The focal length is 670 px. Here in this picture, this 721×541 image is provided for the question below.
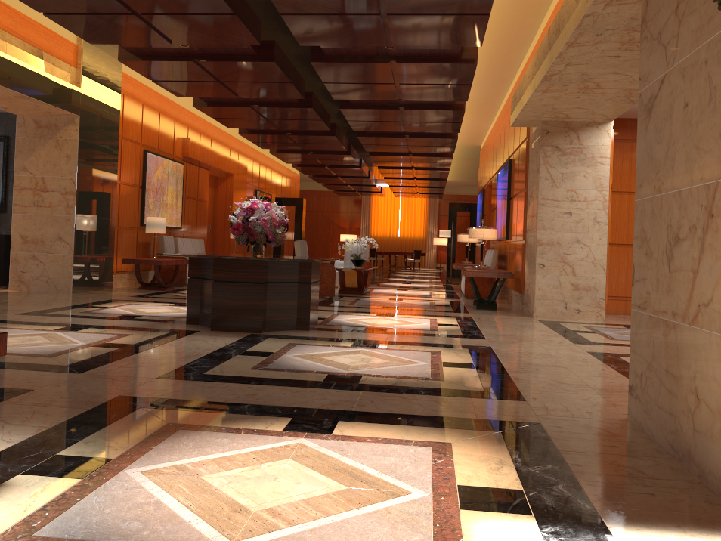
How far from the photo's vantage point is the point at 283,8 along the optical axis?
670cm

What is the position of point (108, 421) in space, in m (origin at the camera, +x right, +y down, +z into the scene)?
(-1.20, 0.72, 3.22)

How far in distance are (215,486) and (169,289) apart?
9.78m

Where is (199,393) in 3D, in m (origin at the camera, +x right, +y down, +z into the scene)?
(-0.93, 0.71, 3.90)

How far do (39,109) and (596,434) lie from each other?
9267 millimetres

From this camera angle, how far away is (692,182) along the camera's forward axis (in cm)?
288

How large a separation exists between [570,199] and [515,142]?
2688 millimetres

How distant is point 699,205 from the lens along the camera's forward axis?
2.80 meters

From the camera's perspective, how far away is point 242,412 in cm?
349

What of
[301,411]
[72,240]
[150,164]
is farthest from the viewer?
[150,164]

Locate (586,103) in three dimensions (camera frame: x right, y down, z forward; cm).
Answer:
(273, -203, 804)

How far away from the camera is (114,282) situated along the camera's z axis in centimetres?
1189

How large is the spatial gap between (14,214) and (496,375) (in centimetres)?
856

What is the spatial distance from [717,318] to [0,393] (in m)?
3.56

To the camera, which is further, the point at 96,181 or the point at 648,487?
the point at 96,181

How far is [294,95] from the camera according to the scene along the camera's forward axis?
1064cm

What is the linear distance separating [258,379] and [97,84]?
8.15 m

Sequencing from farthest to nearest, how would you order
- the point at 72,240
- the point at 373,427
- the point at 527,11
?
the point at 72,240 > the point at 527,11 > the point at 373,427

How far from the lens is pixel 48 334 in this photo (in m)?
5.96

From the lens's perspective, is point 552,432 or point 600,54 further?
point 600,54

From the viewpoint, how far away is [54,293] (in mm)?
10173

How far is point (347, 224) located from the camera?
34.3m

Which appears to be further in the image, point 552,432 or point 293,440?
point 552,432
